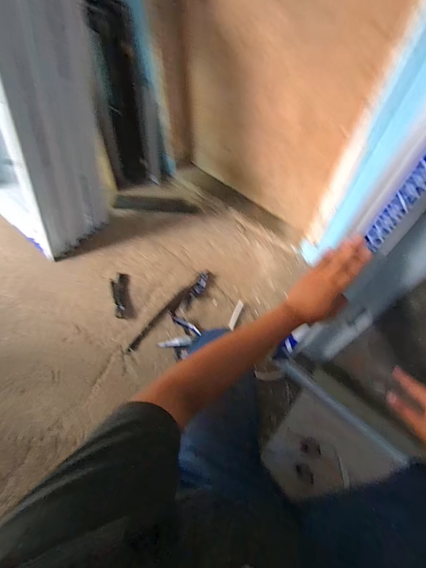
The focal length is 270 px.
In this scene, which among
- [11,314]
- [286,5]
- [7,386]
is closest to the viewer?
[286,5]

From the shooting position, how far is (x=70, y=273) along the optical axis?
1.01 metres

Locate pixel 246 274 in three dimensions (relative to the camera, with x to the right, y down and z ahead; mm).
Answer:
(129, -35, 1024)

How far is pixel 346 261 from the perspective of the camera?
19.43 inches

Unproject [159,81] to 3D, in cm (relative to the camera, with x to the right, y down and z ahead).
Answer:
(-18.9, -71.6, 94.6)

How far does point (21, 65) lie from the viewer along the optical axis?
0.68m

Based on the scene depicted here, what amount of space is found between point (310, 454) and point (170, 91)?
1.25 meters

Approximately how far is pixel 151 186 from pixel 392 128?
3.136ft

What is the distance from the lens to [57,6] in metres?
0.68

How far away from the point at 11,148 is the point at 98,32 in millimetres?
450

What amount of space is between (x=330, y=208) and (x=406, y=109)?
0.29m

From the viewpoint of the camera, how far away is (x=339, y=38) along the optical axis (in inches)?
23.33

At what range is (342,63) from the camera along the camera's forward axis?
61.3 centimetres

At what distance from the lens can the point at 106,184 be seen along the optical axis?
1114mm

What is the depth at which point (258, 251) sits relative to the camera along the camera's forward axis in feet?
3.48

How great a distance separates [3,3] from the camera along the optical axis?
0.60 m

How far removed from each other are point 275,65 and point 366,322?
0.72 m

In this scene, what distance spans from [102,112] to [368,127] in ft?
2.93

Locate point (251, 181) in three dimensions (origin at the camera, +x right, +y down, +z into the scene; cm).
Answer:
(15.9, -41.7, 109.1)

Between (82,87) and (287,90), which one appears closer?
(287,90)

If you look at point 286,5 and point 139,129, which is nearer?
point 286,5

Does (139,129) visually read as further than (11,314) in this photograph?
Yes

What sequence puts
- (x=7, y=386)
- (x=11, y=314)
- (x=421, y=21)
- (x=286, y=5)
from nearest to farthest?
1. (x=421, y=21)
2. (x=286, y=5)
3. (x=7, y=386)
4. (x=11, y=314)
